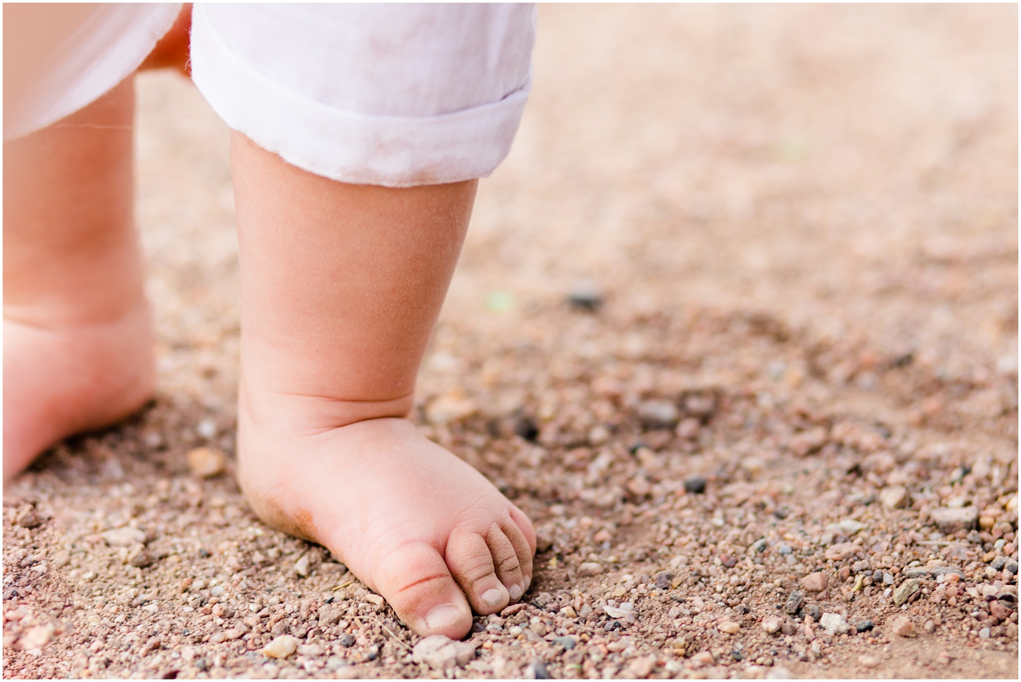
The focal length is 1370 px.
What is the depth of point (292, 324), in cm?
44.5
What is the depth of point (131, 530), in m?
0.49
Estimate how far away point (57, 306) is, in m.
0.53
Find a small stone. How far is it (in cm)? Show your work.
Pixel: (443, 652)
Edges: (412, 652), (474, 652)
Apparent size = 474 - 412 = 62 px
Actual size ≈ 1.9 cm
Depth = focal length · actual size / apparent size = 1370 · 1.9 / 62 = 42.0 cm
